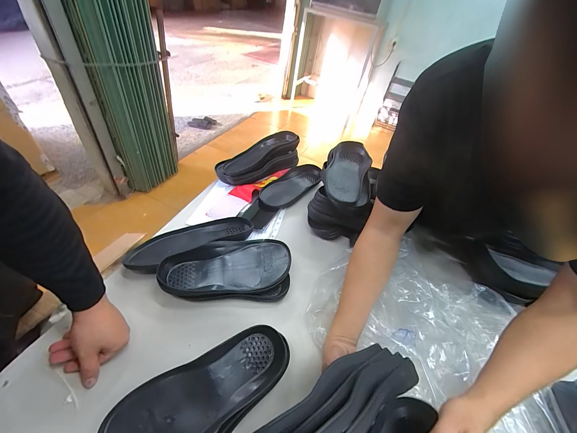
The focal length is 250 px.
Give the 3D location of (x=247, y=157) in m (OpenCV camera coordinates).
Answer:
(-0.120, -0.173, 0.728)

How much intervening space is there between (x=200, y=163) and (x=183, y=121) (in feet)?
1.60

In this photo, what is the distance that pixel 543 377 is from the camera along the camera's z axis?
1.145 ft

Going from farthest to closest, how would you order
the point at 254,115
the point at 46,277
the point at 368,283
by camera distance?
the point at 254,115 → the point at 368,283 → the point at 46,277

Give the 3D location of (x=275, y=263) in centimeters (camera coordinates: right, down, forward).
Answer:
(-2.7, 10.2, 53.1)

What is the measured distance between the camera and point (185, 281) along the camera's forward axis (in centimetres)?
48.4

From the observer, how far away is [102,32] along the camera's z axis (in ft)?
3.19

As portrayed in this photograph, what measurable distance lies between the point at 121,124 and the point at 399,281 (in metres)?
1.45

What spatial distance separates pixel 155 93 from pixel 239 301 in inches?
49.82

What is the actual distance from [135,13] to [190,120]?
3.370ft

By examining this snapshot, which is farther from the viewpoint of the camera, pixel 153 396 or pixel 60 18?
pixel 60 18

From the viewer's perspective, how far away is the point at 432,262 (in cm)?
66.6

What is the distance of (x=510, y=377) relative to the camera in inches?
13.78

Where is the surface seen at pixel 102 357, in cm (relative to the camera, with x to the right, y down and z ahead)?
(-29.4, 22.4, 39.3)

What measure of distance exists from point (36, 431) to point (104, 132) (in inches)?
51.02

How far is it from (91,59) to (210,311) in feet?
3.78

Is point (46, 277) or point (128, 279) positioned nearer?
point (46, 277)

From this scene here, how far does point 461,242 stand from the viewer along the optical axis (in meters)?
0.68

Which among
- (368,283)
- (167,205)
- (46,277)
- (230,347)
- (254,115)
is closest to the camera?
(46,277)

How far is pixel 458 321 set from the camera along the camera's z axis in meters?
0.53

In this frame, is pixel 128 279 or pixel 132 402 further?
pixel 128 279

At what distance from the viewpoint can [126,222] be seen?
1.39 metres

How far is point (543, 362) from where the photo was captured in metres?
0.35
